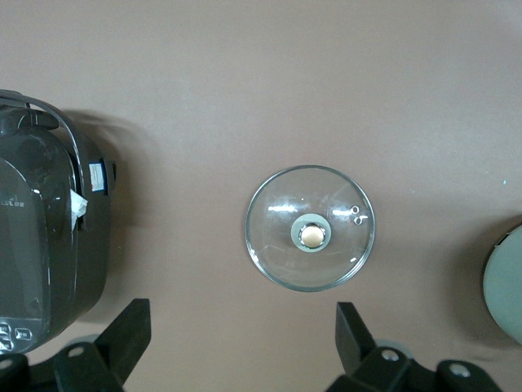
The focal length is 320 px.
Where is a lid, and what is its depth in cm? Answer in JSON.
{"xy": [311, 224], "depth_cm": 55.2}
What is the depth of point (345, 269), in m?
0.592
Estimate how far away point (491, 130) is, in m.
0.554
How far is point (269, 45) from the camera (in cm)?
55.8
